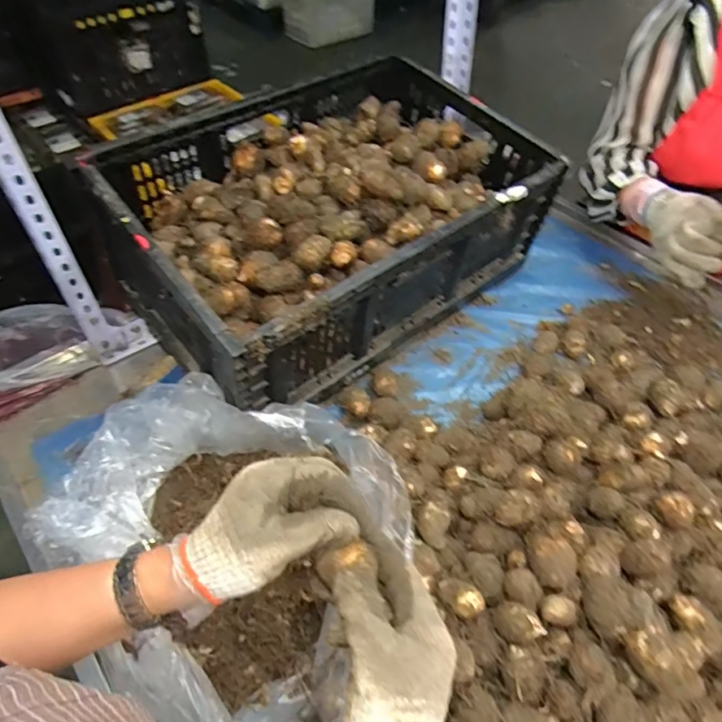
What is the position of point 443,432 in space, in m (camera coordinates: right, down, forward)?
(0.110, 0.096, 0.698)

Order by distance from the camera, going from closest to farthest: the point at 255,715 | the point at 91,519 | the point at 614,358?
the point at 255,715 → the point at 91,519 → the point at 614,358

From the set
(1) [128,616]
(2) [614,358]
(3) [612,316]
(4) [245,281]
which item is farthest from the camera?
(3) [612,316]

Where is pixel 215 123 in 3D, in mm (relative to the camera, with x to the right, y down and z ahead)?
(-220, -360, 796)

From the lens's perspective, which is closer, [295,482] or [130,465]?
[295,482]

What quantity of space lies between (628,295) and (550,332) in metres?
0.197

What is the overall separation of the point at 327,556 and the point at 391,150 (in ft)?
2.308

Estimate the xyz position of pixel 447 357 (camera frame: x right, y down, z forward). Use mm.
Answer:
(136, -6, 824)

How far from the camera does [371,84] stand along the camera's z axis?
919mm

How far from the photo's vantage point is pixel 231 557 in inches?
13.28

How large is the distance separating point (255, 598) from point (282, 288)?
372mm

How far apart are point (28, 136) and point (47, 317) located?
987 mm

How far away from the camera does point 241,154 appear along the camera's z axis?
0.798 m

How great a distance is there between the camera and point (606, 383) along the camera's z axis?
28.48 inches

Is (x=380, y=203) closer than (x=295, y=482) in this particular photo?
No

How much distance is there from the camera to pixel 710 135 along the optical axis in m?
0.801

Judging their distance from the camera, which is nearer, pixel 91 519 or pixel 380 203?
pixel 91 519

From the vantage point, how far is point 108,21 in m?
1.455

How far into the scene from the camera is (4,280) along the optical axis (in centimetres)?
137.6

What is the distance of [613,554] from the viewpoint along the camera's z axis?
1.758 feet

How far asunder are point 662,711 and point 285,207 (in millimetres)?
686

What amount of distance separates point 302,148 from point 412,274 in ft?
0.912

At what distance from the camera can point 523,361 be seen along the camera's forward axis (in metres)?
0.799
